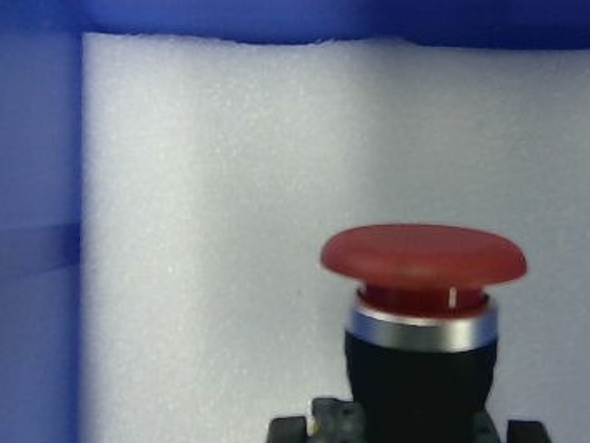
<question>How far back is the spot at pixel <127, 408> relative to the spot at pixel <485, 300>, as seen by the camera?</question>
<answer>8.1cm</answer>
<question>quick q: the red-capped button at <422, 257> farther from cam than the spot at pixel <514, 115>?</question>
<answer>no</answer>
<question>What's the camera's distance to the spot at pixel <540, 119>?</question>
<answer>20.7cm</answer>
